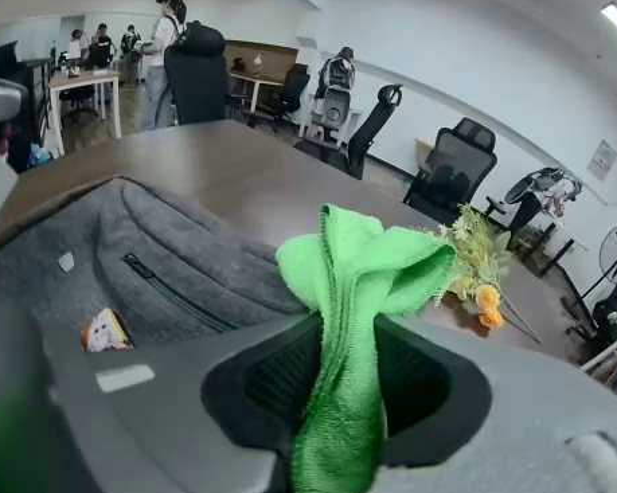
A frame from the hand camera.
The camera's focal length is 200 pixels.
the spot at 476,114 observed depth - 181.8cm
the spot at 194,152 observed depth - 45.2cm
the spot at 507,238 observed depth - 25.2cm
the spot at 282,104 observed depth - 296.8cm
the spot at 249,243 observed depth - 21.5cm
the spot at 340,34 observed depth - 211.0cm
